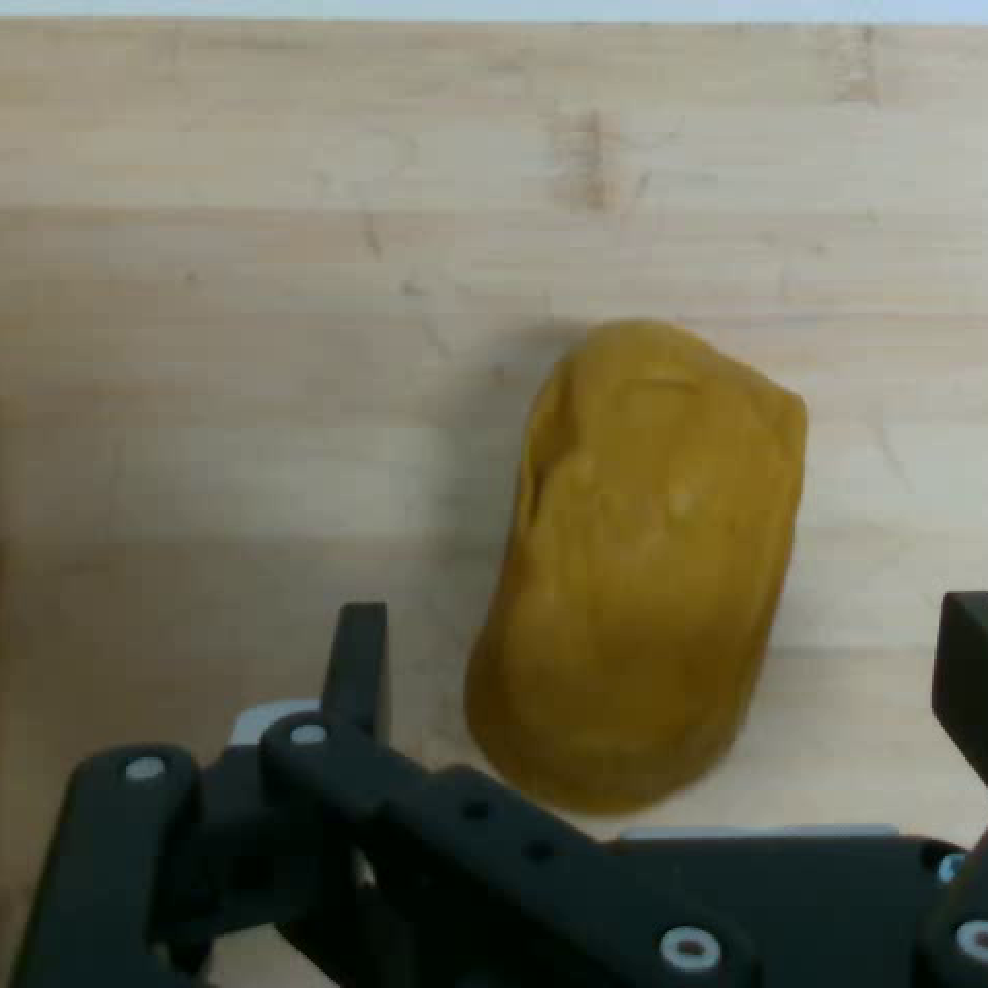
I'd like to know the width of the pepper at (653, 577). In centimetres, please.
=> about 4.9 centimetres
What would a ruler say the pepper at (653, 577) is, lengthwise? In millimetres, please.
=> about 91 millimetres
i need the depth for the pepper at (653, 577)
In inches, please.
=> about 8.4 inches
